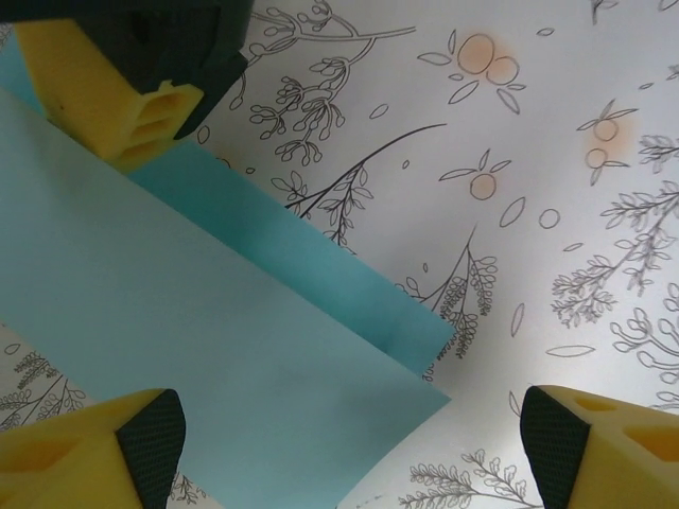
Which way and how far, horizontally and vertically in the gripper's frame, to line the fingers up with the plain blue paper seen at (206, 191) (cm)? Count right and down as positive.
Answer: (-5.0, -2.9)
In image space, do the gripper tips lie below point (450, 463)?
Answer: no
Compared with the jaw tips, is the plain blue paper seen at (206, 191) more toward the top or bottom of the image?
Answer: top
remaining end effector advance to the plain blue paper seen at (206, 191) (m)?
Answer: 0.071
